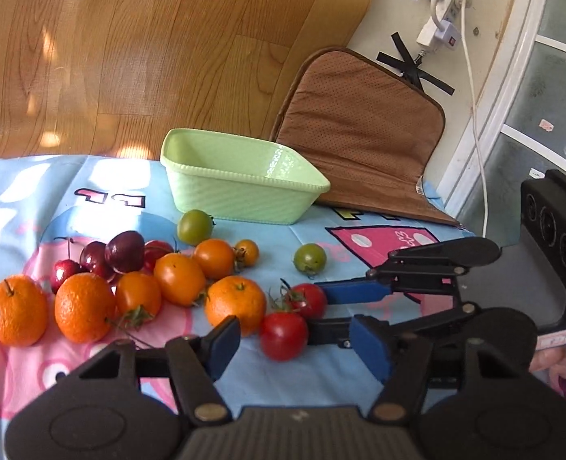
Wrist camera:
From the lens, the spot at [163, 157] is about 251 mm away.
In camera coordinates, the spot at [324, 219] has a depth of 361 mm.
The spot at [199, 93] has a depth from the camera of 407 mm.
